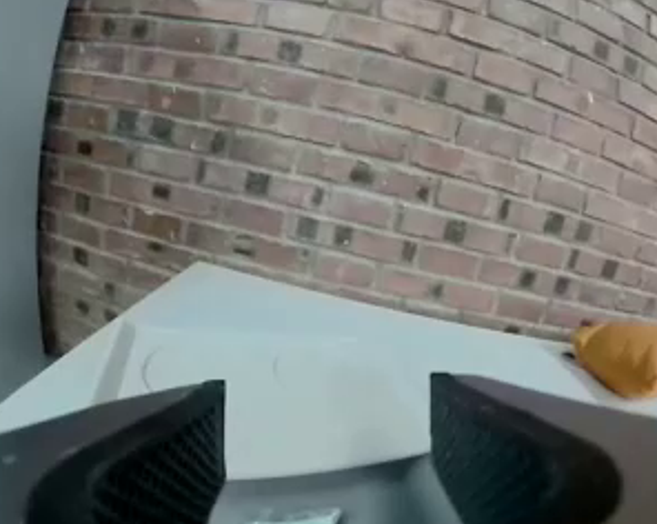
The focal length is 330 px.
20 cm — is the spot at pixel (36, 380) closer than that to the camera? no
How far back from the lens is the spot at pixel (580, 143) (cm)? Approximately 51.0 cm.
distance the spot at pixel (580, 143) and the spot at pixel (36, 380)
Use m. It comes to 0.852 m.
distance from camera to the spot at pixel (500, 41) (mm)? It's roughly 461 mm from the lens.
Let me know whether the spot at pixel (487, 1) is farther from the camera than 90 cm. no
